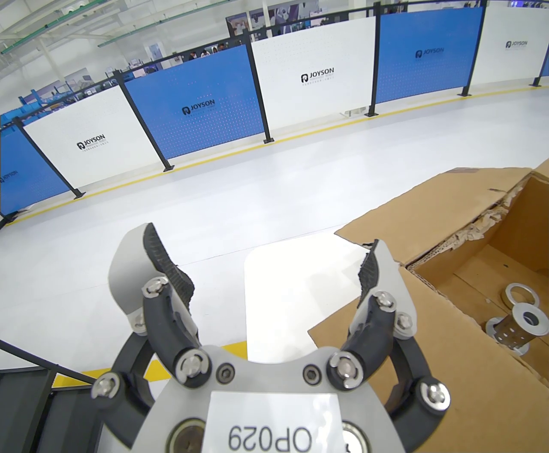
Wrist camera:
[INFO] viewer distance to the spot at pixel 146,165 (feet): 8.8
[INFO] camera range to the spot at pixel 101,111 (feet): 7.3
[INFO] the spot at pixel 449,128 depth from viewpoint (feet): 6.9
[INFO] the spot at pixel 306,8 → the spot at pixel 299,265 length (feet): 20.2
